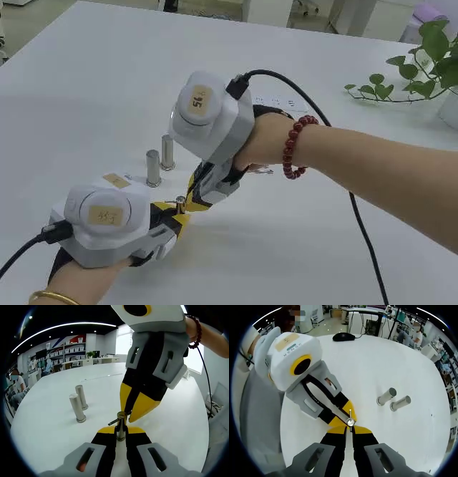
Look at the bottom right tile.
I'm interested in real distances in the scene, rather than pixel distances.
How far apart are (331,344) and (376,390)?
278mm

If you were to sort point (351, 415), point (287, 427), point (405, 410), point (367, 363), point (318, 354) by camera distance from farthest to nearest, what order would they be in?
point (367, 363), point (405, 410), point (287, 427), point (351, 415), point (318, 354)

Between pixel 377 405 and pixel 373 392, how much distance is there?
3.8 cm

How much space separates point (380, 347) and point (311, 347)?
35.8 cm

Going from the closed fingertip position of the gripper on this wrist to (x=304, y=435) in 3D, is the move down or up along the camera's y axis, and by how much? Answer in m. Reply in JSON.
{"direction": "down", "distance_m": 0.049}

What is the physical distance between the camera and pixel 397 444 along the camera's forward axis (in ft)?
0.449

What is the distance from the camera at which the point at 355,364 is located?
240 mm

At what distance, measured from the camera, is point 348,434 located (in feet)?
0.513

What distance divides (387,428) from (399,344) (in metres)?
0.506

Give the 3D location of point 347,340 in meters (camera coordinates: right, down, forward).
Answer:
(0.004, -0.252, 0.303)

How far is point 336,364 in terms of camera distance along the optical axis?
0.788 ft

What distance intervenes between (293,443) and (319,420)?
0.386 feet

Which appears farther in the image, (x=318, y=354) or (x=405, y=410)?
(x=405, y=410)

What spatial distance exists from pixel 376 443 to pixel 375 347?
1.204 ft

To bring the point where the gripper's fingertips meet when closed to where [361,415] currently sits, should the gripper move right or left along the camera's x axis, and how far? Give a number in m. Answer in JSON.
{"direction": "right", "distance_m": 0.032}

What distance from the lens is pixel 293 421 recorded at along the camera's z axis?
16.3cm

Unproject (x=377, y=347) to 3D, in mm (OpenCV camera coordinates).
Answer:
(141, -212, 291)

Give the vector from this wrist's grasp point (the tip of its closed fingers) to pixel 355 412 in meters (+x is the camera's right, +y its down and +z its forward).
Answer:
(0.016, -0.013, 0.052)

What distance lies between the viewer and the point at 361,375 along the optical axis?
0.222m

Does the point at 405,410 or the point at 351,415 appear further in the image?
the point at 405,410

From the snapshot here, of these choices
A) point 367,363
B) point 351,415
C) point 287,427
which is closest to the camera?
point 351,415

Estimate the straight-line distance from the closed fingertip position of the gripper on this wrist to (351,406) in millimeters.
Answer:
38

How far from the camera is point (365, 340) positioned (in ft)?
1.029

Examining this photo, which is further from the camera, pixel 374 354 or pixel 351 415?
pixel 374 354

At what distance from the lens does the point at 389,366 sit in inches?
9.58

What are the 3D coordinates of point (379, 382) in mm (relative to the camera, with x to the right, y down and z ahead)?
(98, -30, 213)

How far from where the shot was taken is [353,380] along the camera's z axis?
0.214 metres
